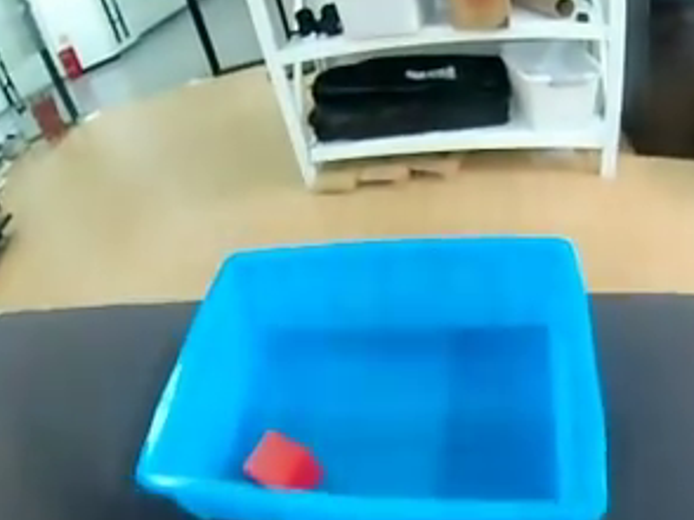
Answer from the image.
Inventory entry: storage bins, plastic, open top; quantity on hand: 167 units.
From this vantage point, how far off is the blue plastic box at (369, 504)? Give it in meters. No need to be exact. Answer: about 0.2 m
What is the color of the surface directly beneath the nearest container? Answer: The surface is dark grey.
How far does the camera sit from the spot at pixel (572, 473)? Give it in meters. No need to be exact. Answer: about 0.2 m
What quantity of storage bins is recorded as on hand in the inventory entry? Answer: 167 units
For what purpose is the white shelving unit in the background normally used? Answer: It is normally used for storing and organizing items.
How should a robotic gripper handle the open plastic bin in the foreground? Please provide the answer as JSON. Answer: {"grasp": "hold by the rim", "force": "moderate", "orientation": "keep upright so that the contents do not fall out"}
